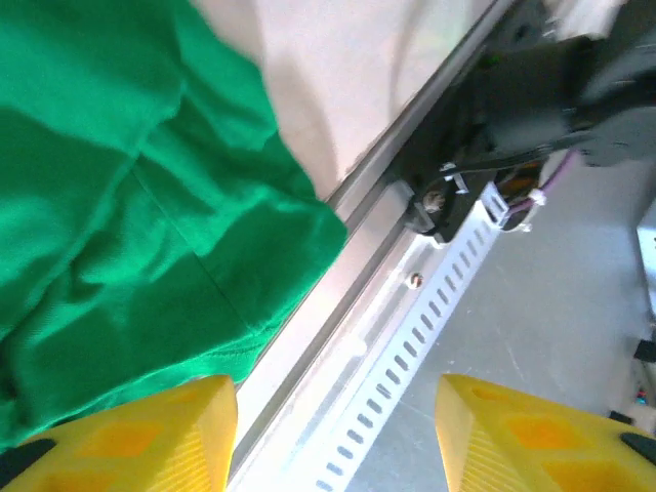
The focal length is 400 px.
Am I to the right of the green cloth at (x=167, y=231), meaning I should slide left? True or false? True
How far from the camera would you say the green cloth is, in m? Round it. 0.16
